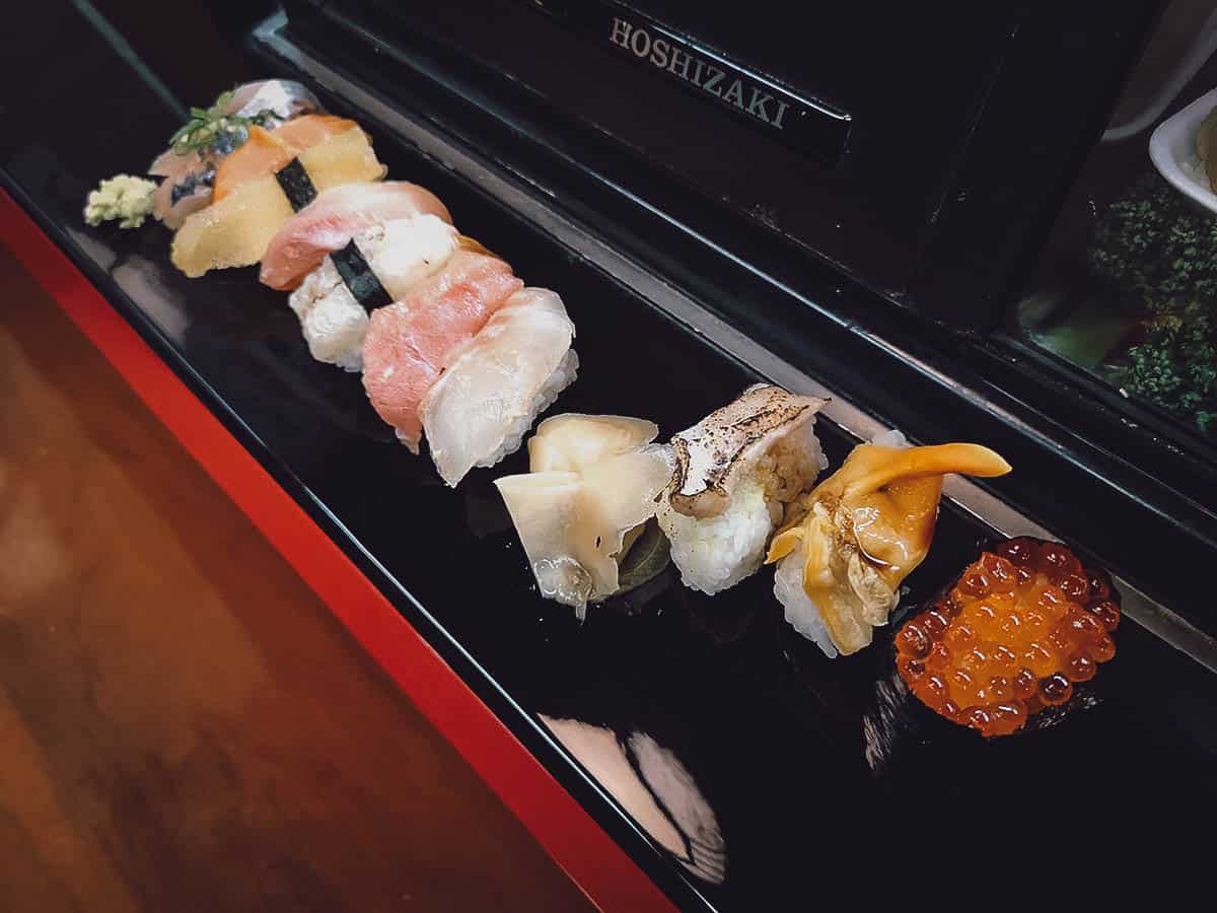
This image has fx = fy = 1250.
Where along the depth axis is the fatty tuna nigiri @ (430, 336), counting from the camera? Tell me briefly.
Roughly 0.378 m.

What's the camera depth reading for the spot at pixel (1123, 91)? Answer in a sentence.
The camera is 0.281 m from the spot at pixel (1123, 91).

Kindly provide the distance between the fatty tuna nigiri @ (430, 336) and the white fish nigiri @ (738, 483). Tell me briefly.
0.110 m or so.

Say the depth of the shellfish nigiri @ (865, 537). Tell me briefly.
0.308 m.

